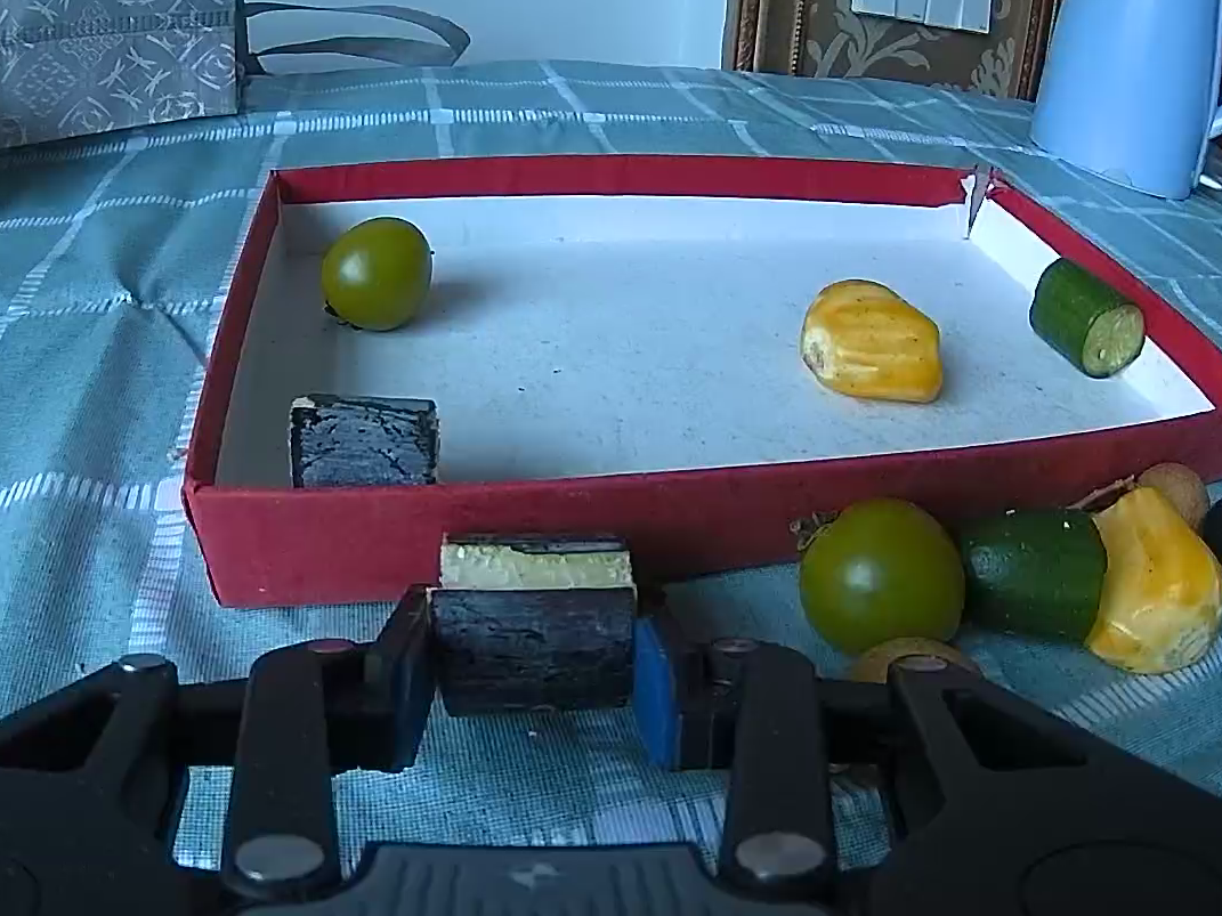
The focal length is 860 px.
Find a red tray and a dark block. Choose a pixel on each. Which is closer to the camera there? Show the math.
Red tray: at (600, 345), depth ≈ 26.6 cm
Dark block: at (341, 442), depth ≈ 16.6 cm
Compare the depths: 16.6 < 26.6
Answer: dark block
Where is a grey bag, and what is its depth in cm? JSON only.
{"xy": [74, 35], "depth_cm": 42.2}
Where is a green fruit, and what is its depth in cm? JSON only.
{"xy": [880, 570], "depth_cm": 15.4}
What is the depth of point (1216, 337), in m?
0.319
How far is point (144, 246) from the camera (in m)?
0.322
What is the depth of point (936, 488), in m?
0.179
